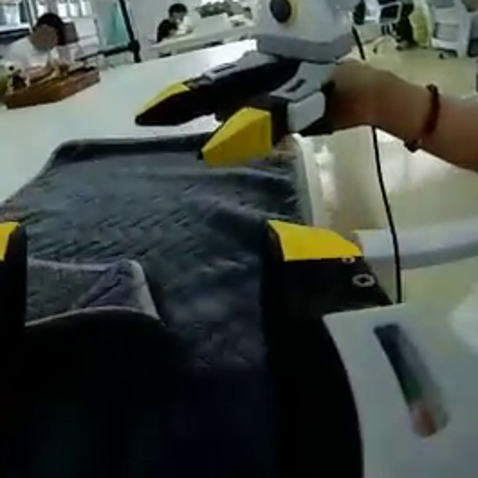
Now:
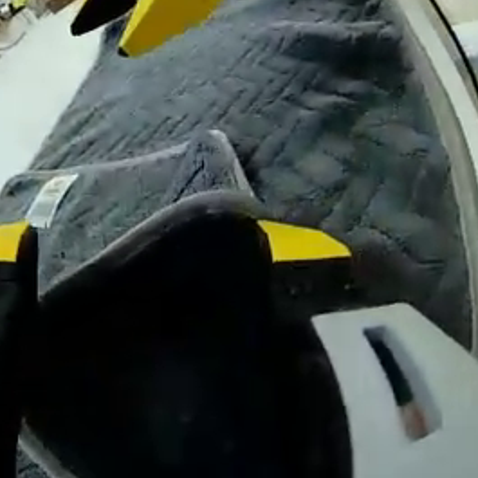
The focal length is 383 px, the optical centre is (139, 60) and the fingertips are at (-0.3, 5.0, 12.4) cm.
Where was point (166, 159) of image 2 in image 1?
[88, 271]
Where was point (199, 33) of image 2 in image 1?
[137, 183]
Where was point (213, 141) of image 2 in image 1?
[132, 269]
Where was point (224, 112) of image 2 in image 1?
[145, 251]
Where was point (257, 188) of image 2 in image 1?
[159, 311]
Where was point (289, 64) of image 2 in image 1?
[206, 230]
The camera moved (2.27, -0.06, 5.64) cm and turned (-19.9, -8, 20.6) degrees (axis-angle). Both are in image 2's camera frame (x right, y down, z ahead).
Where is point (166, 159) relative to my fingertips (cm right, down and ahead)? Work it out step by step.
In image 1: (88, 271)
Lens distortion: too large to triangulate
Depth by eye ≈ 22.1 cm
Right of the camera ≈ 1.6 cm
Down from the camera ≈ 5.9 cm
Offset = (right, down, depth) - fingertips = (1.6, 5.9, 22.1) - (-0.3, 5.0, 12.4) = (1.9, 0.9, 9.7) cm
Would the fingertips close on that exact spot? no
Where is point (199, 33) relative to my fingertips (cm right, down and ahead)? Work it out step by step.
In image 1: (137, 183)
Lens distortion: small
Without the rotation = (137, 183) rotated by (19.9, 8, -20.6) degrees = (208, 33)
Shift in x = 208 - 199 = 9 px, too small to triangulate
Depth by eye ≈ 36.0 cm
Right of the camera = (x - centre x) · depth / focal length = (199 - 139) · 36.0 / 383 = 5.6 cm
Down from the camera = (y - centre y) · depth / focal length = (33 - 60) · 36.0 / 383 = -2.5 cm
Offset = (right, down, depth) - fingertips = (5.6, -2.5, 36.0) - (-0.3, 5.0, 12.4) = (5.9, -7.5, 23.6) cm
Would the fingertips close on that exact spot? no
